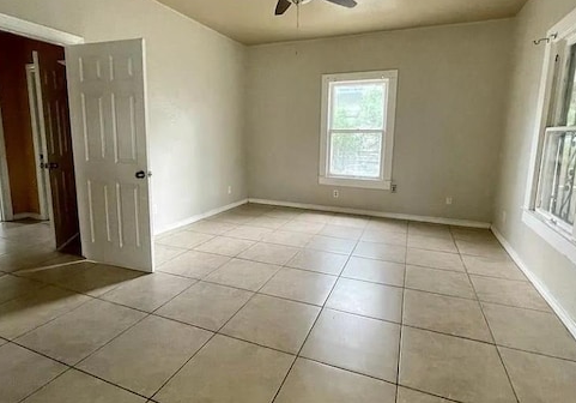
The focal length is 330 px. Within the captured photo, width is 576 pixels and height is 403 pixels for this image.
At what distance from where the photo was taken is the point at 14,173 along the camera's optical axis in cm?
460

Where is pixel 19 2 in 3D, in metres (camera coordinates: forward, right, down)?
(2.42, -1.96, -1.45)

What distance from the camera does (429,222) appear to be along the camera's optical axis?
4546 millimetres

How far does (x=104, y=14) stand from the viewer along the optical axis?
304cm

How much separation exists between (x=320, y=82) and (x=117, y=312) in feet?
13.0

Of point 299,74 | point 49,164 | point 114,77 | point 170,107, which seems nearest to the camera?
point 114,77

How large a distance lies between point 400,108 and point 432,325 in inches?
126

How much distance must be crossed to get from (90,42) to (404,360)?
11.4 ft

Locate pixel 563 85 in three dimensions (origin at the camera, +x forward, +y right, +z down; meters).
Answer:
(2.58, 2.22, -0.93)

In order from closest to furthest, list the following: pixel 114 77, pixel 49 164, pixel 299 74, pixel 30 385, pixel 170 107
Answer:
pixel 30 385
pixel 114 77
pixel 49 164
pixel 170 107
pixel 299 74

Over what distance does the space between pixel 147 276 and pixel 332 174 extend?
3122 millimetres

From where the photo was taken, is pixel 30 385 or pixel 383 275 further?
pixel 383 275

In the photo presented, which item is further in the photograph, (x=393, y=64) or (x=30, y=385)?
(x=393, y=64)

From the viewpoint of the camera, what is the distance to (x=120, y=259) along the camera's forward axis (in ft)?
9.87

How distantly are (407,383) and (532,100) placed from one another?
2.86 metres

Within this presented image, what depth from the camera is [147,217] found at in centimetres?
280

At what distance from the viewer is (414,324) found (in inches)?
84.7

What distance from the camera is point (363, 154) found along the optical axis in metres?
4.84

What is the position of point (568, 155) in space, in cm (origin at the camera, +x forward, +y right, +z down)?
(248, 217, -36)

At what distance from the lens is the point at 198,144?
448 cm

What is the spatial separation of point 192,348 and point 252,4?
3.38m

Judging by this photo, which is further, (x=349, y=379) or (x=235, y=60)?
(x=235, y=60)

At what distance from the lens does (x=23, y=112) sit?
4517mm
